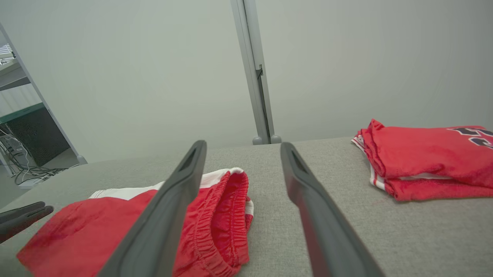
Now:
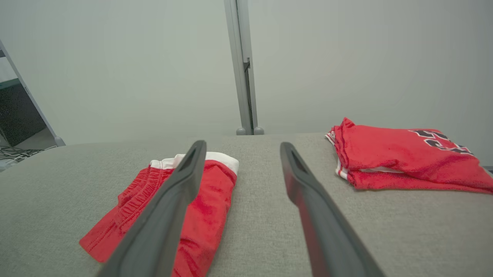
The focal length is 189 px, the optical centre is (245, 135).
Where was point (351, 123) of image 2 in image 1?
[380, 125]
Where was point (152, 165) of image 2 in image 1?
hidden
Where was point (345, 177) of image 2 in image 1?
[382, 187]
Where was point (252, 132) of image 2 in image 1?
[269, 141]
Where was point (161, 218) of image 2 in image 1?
on the gripper
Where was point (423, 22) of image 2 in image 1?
[446, 11]
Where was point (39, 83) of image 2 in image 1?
[61, 105]
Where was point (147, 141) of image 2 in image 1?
[163, 156]
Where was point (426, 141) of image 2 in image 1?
[471, 139]
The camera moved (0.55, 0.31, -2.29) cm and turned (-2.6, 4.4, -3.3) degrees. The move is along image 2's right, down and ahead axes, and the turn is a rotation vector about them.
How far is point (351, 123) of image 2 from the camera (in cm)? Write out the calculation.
In image 1: (380, 125)
Lens distortion: small
Corrected for the turn = (380, 125) rotated by (2.6, -4.4, 3.3) degrees = (360, 124)
Shift in x = 360 - 351 = 9 px, too small to triangulate
Estimated depth ≈ 37.8 cm
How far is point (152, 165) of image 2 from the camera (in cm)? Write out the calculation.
In image 1: hidden, so can't triangulate
Estimated depth ≈ 26.9 cm
